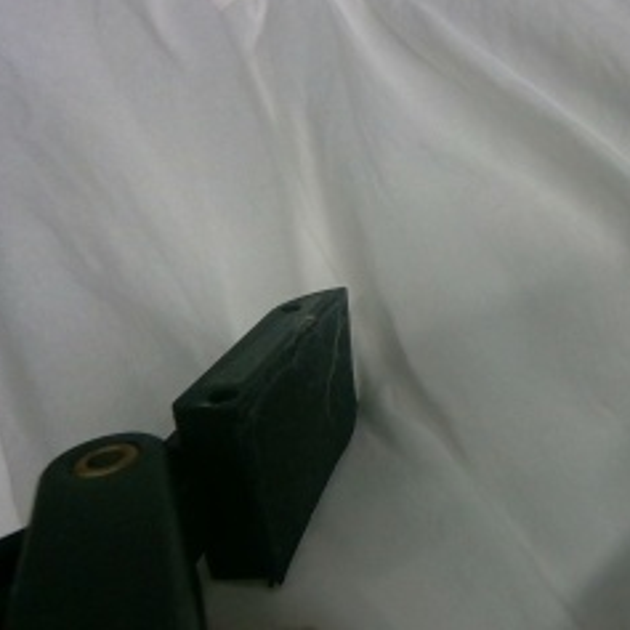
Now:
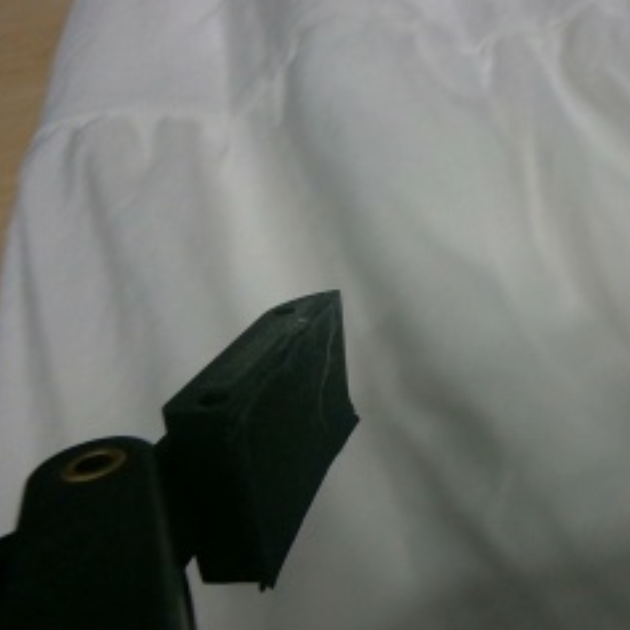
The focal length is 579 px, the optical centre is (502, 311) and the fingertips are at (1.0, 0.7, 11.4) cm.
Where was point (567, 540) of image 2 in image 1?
out of view
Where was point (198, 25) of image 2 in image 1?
out of view
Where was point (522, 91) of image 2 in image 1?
[291, 42]
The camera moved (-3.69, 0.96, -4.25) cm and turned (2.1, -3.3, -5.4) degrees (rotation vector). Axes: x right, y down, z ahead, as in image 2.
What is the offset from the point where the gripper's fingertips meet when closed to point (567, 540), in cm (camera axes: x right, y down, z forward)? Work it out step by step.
In image 1: out of view, so can't triangulate
Depth by eye ~ 12.4 cm
Right of the camera = (x - centre x) * depth / focal length = (567 - 502) * 12.4 / 579 = 1.4 cm
Down from the camera = (y - centre y) * depth / focal length = (540 - 311) * 12.4 / 579 = 4.9 cm
Offset = (right, down, depth) - fingertips = (1.4, 4.9, 12.4) - (1.0, 0.7, 11.4) = (0.4, 4.2, 1.0) cm
Would the fingertips close on that exact spot? no
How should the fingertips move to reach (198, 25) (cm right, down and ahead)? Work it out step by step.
In image 1: out of view, so can't triangulate
Depth by eye ~ 22.6 cm
Right of the camera ~ -12.0 cm
Down from the camera ~ -11.3 cm
Offset = (right, down, depth) - fingertips = (-12.0, -11.3, 22.6) - (1.0, 0.7, 11.4) = (-13.0, -12.0, 11.2) cm
Would the fingertips close on that exact spot? no
